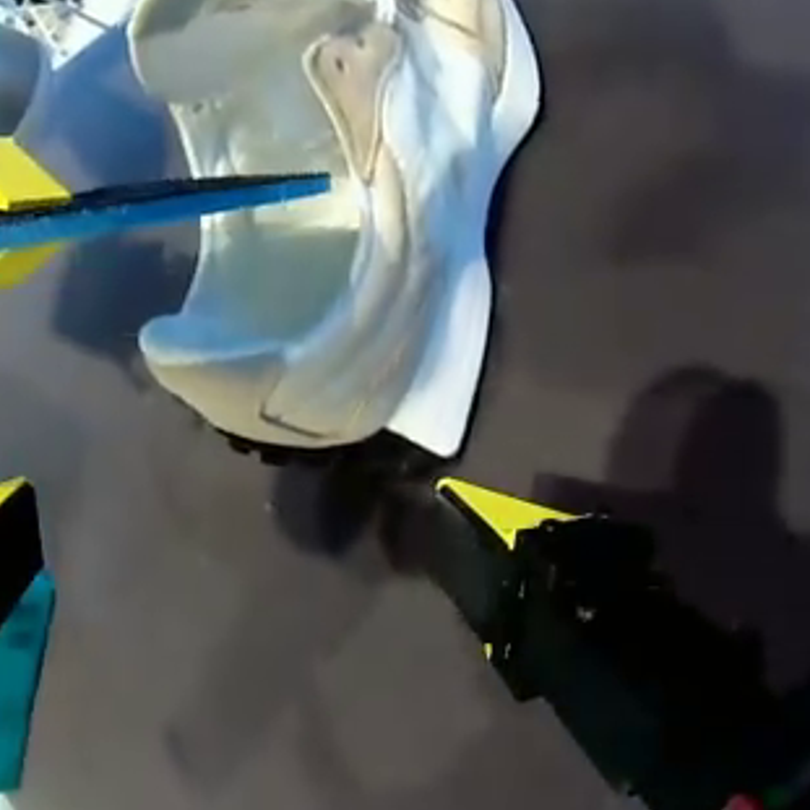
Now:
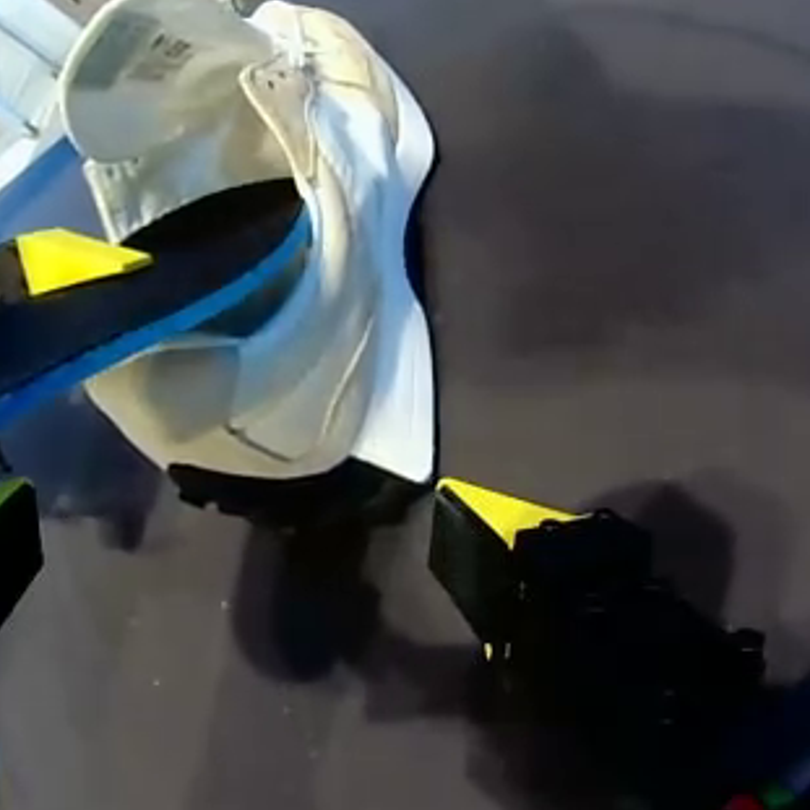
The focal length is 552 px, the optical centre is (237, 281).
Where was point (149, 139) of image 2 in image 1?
[233, 77]
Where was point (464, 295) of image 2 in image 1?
[536, 262]
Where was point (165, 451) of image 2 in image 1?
[210, 418]
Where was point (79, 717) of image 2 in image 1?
[133, 575]
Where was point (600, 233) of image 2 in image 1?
[686, 254]
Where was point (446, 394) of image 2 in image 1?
[499, 371]
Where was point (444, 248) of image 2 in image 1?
[531, 216]
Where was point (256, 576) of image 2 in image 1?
[300, 488]
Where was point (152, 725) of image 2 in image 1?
[192, 596]
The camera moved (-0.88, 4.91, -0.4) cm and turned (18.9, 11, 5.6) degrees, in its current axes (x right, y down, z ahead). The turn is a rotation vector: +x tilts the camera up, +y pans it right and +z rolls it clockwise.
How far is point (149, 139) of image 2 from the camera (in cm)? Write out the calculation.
Same point in image 1: (233, 77)
Lens distortion: too large to triangulate
Depth by eye ≈ 21.7 cm
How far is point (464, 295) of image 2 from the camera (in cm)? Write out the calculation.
Same point in image 1: (536, 262)
Lens distortion: too large to triangulate
Depth by eye ≈ 21.3 cm
